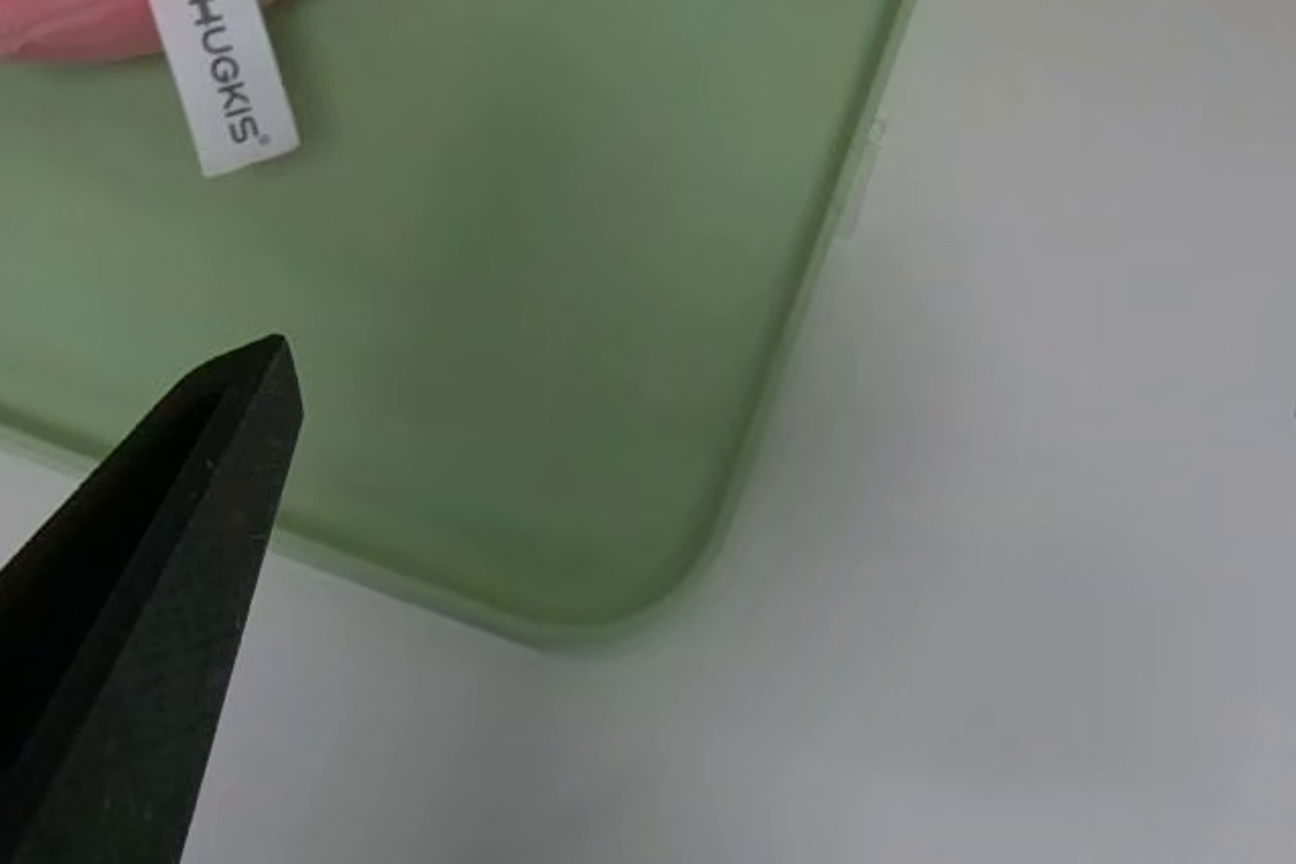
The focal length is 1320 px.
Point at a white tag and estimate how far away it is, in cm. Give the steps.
Position in the image: (207, 13)
Endpoints: (174, 83), (273, 51)
Span in the image = √((273 − 174)² + (83 − 51)²) = 104 px
Real span ≈ 2.1 cm
Depth = focal length × real span / span in the image = 1320 × 2.1 / 104 = 26.7 cm
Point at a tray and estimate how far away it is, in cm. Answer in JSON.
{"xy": [585, 37], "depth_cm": 31.4}
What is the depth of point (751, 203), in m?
0.30
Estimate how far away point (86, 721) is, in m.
0.07
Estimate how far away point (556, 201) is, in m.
0.31
